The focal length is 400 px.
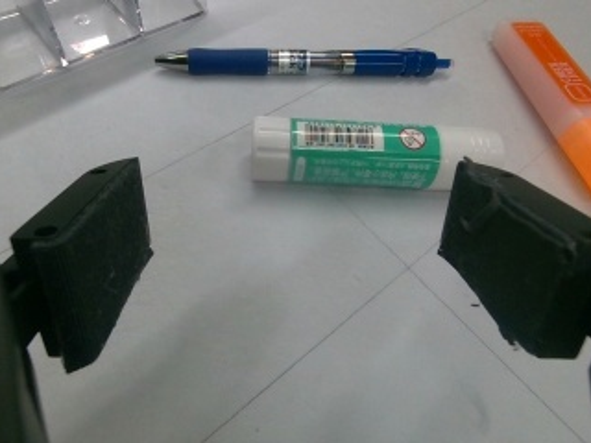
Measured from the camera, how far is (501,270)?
8.7 centimetres

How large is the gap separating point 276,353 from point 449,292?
68mm

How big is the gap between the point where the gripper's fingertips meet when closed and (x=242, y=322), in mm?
50

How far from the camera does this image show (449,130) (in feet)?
0.520

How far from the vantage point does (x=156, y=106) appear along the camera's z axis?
7.10 inches

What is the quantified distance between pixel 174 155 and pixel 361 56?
0.345 feet

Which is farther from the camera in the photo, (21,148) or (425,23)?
(425,23)

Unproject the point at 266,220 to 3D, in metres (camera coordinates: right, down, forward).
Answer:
(-0.011, 0.000, 0.157)

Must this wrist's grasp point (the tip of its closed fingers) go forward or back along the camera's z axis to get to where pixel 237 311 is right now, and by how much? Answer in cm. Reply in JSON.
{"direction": "forward", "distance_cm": 2.9}

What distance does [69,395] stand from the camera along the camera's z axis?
0.383 feet

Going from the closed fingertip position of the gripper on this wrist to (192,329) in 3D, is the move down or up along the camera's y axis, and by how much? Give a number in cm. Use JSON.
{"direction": "down", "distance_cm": 4.1}

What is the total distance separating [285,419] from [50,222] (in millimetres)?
89

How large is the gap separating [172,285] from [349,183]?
3.04 inches

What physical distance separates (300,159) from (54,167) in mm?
100

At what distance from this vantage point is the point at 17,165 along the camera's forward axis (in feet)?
0.510

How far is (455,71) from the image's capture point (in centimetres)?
21.7

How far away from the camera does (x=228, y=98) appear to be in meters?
0.188

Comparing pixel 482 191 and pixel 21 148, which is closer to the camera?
pixel 482 191

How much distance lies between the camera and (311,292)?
0.144 metres

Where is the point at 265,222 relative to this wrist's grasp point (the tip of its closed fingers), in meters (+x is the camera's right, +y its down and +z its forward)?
(-0.010, 0.005, 0.049)

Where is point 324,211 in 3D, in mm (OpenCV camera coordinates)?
(11, -4, 163)

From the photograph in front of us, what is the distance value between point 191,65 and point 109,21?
2.46 inches

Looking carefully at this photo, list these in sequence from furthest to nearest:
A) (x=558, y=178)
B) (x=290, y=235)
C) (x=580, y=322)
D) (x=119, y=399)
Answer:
(x=558, y=178)
(x=290, y=235)
(x=119, y=399)
(x=580, y=322)

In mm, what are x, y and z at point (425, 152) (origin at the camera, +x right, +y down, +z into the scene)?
(48, -26, 153)

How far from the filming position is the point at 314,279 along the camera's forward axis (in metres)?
0.147

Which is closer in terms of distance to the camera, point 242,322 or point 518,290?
point 518,290

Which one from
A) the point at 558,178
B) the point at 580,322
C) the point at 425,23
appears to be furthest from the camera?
the point at 425,23
